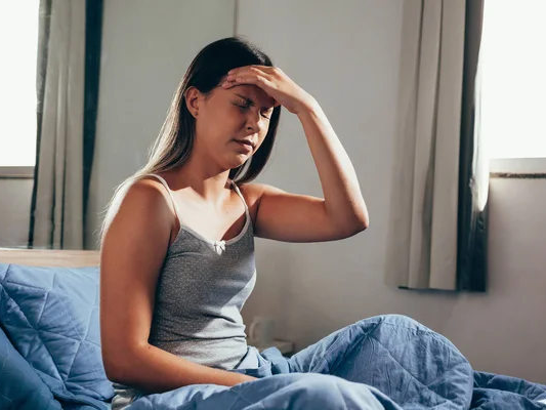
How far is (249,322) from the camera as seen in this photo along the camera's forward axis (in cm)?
284

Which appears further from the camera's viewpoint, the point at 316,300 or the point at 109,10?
the point at 316,300

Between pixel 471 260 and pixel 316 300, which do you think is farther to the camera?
pixel 316 300

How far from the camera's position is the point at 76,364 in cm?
148

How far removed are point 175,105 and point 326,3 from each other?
5.45ft

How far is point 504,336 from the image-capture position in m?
2.26

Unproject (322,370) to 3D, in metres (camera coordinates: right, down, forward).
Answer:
(0.10, 0.34, 1.30)

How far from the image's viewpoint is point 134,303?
1048 millimetres

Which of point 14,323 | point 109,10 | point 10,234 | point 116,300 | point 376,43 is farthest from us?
point 376,43

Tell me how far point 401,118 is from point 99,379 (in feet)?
4.99

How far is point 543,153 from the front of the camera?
231 cm

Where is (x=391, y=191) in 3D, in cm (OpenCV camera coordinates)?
(47, -5, 246)

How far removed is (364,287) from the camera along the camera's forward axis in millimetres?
2581

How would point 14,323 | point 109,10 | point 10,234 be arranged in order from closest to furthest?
point 14,323 < point 10,234 < point 109,10

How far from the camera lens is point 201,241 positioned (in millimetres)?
1175

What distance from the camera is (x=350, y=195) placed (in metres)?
1.31

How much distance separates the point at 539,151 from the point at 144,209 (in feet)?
5.72

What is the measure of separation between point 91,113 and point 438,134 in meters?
1.25

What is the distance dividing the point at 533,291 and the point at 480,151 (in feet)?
1.75

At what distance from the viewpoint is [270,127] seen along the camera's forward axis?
1404 mm

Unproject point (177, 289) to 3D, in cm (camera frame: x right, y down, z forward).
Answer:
(-17, 16, 115)

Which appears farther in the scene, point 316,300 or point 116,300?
point 316,300

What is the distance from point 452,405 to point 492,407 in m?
0.08
